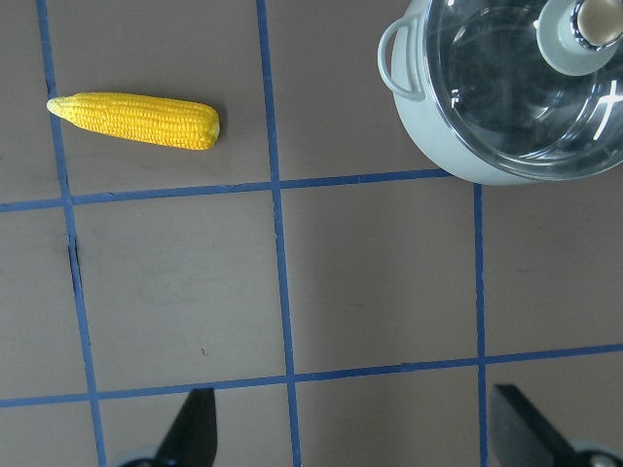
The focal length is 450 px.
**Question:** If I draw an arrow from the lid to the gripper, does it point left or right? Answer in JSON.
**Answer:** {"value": "left"}

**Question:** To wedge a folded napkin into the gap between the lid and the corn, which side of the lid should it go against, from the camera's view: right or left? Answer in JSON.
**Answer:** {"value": "left"}

